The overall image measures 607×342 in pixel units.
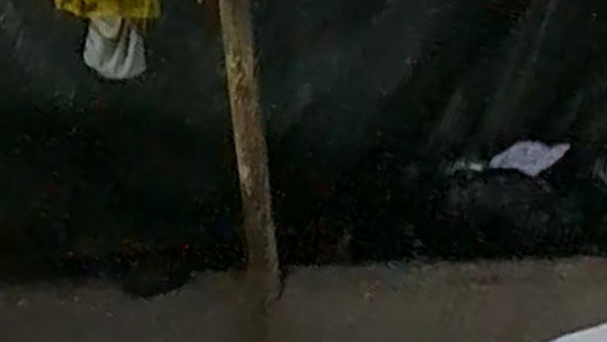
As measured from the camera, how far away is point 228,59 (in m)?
1.440

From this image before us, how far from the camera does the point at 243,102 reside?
151.3 centimetres

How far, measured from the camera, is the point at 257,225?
158.5 centimetres

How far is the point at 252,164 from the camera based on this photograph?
5.050 ft

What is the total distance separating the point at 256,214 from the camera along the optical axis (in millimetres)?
1585

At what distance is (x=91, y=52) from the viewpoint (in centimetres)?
143.5

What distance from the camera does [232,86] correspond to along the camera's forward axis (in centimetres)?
147.8

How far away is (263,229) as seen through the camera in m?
1.600

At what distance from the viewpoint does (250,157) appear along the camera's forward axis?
154.0 cm
